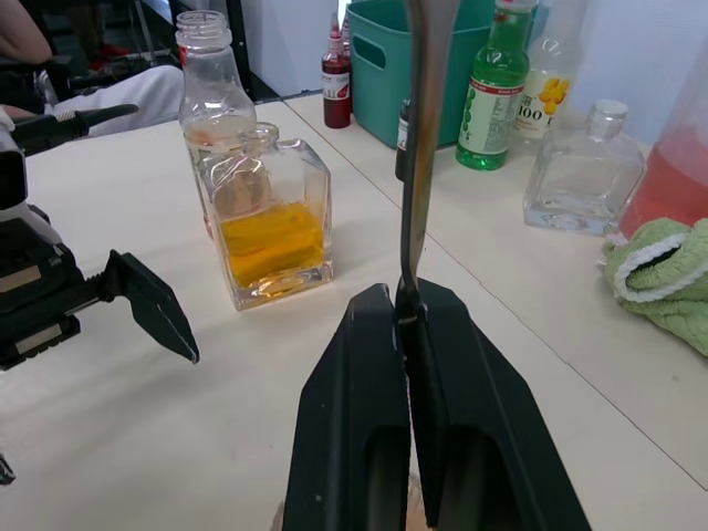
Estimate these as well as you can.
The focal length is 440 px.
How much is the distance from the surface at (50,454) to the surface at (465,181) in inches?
18.1
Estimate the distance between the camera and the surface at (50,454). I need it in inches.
10.6
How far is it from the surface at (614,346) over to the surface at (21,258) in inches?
15.5
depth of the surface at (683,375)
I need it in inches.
12.7
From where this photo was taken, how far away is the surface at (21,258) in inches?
7.8
